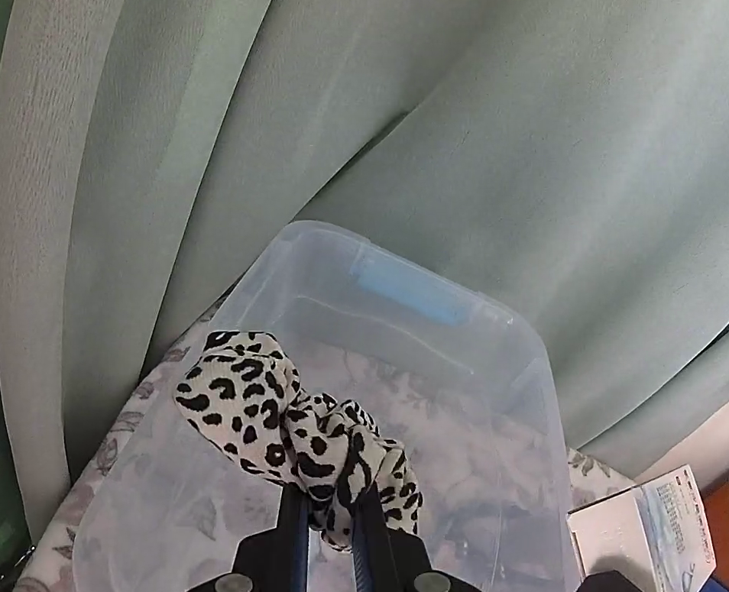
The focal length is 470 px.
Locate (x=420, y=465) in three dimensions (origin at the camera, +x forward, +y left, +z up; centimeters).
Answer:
(40.7, -5.3, -15.3)

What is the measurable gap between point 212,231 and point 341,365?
19.8 centimetres

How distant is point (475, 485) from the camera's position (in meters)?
0.412

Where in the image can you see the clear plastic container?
[548,415]

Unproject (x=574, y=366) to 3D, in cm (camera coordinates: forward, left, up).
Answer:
(41.9, -20.4, -6.1)

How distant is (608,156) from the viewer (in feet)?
0.990

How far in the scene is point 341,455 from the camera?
10.9 cm

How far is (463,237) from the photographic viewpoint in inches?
14.44

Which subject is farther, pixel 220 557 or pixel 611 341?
pixel 611 341

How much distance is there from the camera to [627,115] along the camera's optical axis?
279 millimetres

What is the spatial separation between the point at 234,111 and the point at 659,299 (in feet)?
1.195

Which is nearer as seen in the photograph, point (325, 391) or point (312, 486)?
point (312, 486)

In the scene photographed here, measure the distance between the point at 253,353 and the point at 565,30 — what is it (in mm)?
278

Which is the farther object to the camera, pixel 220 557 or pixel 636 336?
pixel 636 336

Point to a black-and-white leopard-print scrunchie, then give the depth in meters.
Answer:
[284, 428], 0.114 meters

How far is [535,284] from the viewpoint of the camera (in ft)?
1.266

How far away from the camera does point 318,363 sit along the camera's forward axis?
17.87 inches

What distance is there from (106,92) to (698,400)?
0.571m

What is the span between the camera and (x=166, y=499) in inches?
11.35
